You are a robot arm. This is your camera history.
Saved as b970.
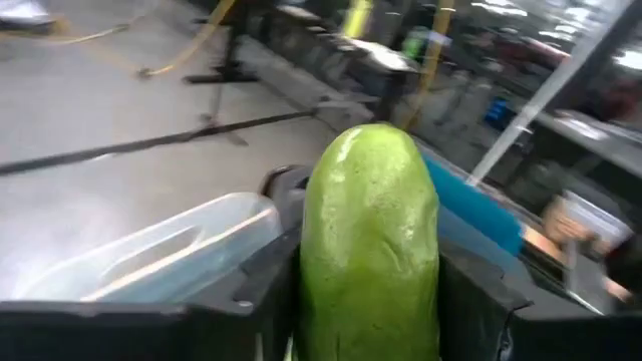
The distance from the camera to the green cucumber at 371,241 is 7 cm.
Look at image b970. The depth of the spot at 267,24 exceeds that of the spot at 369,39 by 119 cm.
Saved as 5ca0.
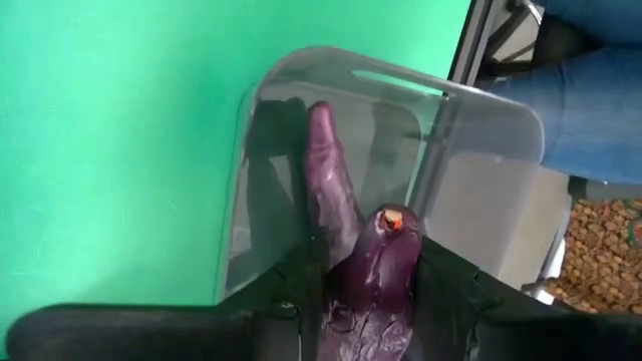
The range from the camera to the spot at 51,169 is 15 cm.
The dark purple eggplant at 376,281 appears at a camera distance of 8 cm.
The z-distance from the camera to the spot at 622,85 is 52 cm.
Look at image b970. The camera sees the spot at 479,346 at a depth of 6 cm.
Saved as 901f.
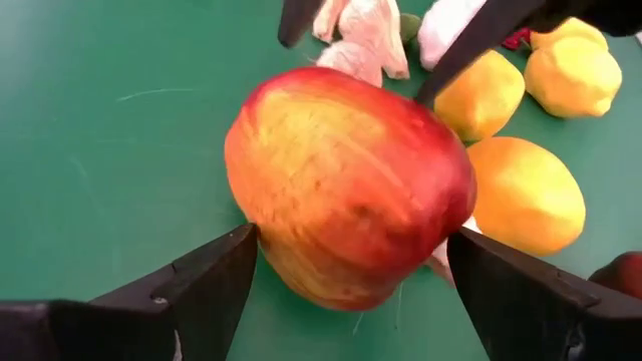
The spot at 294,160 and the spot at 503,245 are 6 cm apart.
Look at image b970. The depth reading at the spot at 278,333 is 7 cm.
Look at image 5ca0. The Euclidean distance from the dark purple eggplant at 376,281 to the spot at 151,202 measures 14 cm.
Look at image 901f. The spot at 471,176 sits 10 cm from the camera.
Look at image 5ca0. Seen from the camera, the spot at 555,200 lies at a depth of 143 cm.
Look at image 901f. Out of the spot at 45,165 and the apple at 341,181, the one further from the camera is the spot at 45,165.
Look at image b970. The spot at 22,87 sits 177 cm from the camera.
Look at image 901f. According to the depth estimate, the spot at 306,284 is 10 cm from the camera.
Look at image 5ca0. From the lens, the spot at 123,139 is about 16 cm away.
